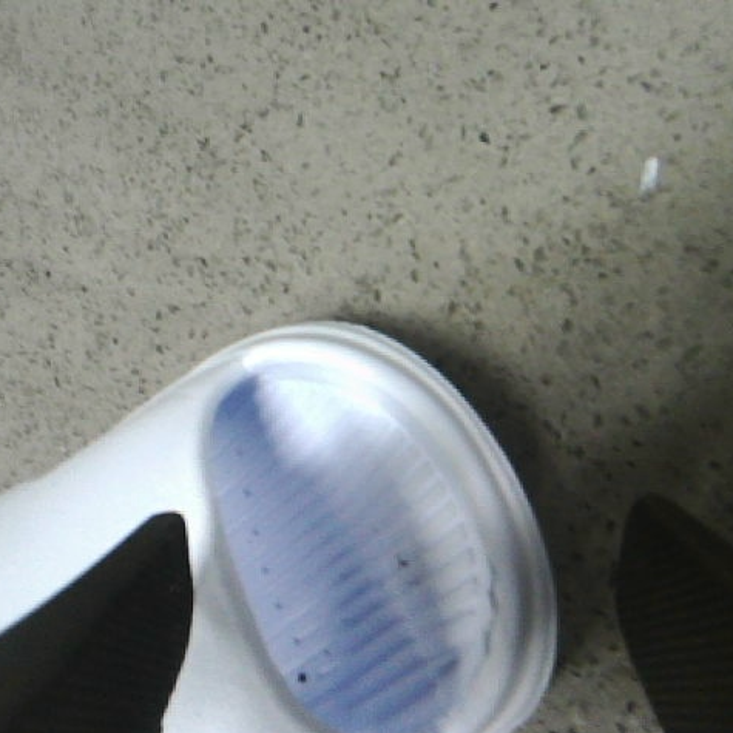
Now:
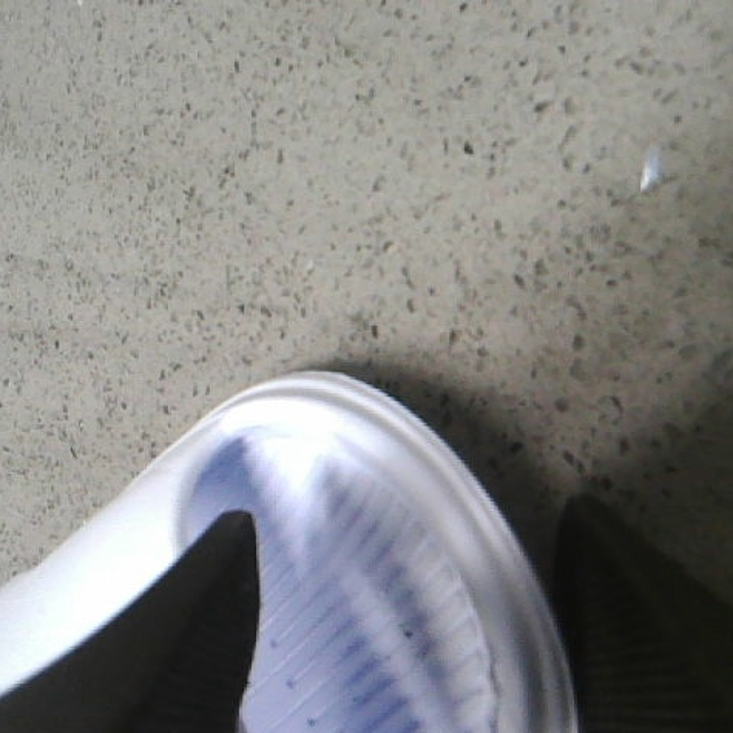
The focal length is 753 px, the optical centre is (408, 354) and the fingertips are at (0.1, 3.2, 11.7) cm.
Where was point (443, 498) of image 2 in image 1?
[455, 443]
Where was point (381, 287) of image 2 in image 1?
[388, 256]
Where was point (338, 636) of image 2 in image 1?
[332, 564]
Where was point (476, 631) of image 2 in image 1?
[474, 560]
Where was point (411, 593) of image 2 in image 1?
[411, 526]
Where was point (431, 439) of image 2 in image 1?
[451, 391]
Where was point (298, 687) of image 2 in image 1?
[286, 609]
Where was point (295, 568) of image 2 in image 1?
[296, 500]
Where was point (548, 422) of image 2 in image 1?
[532, 393]
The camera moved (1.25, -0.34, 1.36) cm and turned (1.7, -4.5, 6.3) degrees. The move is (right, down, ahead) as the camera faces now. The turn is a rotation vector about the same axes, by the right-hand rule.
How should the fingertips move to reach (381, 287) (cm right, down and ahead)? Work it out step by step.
Same point in image 1: (388, 256)
Lens distortion: small
Corrected for the turn = (388, 256) rotated by (-1.7, 4.5, -6.3) degrees = (438, 278)
Disparity in x = 438 - 381 = 57 px
Pixels from centre = 438 - 408 = 30 px
Depth = (focal length * move right - pixels from centre * move ahead) / disparity = (753 * 1.25 - 30 * 1.36) / 57 = (941.25 - 40.8) / 57 = 900.45 / 57 = 15.8 cm
Right of the camera = (x - centre x) * depth / focal length = (381 - 408) * 15.8 / 753 = -0.6 cm
Down from the camera = (y - centre y) * depth / focal length = (287 - 354) * 15.8 / 753 = -1.4 cm
From the fingertips = (right, down, depth) - fingertips = (-0.6, -1.4, 15.8) - (0.1, 3.2, 11.7) = (-0.7, -4.6, 4.1) cm
Would closing now pinch that exact spot? no
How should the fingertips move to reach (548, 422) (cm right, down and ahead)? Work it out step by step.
Same point in image 1: (532, 393)
Lens distortion: small
Corrected for the turn = (532, 393) rotated by (-1.7, 4.5, -6.3) degrees = (599, 399)
Disparity in x = 599 - 548 = 51 px
Pixels from centre = 599 - 408 = 191 px
Depth = (focal length * move right - pixels from centre * move ahead) / disparity = (753 * 1.25 - 191 * 1.36) / 51 = (941.25 - 259.76) / 51 = 681.49 / 51 = 13.4 cm
Right of the camera = (x - centre x) * depth / focal length = (548 - 408) * 13.4 / 753 = 2.5 cm
Down from the camera = (y - centre y) * depth / focal length = (422 - 354) * 13.4 / 753 = 1.2 cm
From the fingertips = (right, down, depth) - fingertips = (2.5, 1.2, 13.4) - (0.1, 3.2, 11.7) = (2.4, -2.0, 1.7) cm
Would closing now pinch that exact spot? no
